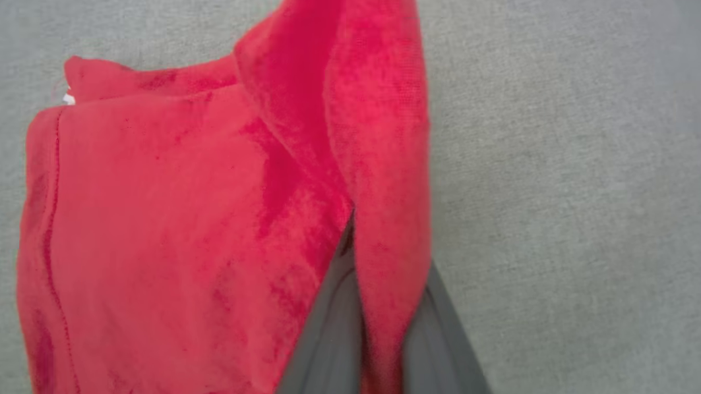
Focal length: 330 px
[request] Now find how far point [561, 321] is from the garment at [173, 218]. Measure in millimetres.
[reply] 185 millimetres
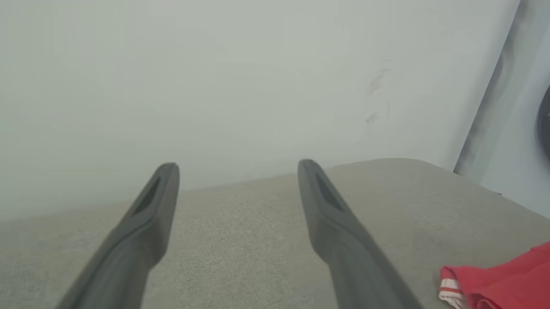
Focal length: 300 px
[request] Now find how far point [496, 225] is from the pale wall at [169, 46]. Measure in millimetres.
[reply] 541 millimetres
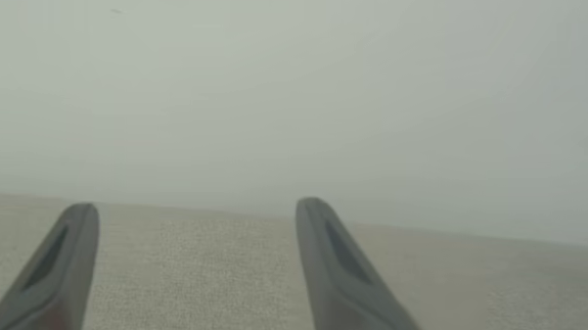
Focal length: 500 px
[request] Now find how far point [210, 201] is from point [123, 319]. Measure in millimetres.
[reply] 360 millimetres
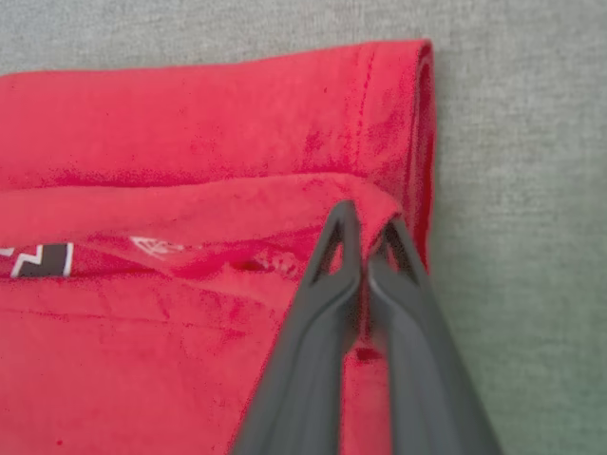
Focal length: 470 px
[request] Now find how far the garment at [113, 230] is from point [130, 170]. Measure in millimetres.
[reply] 20 millimetres
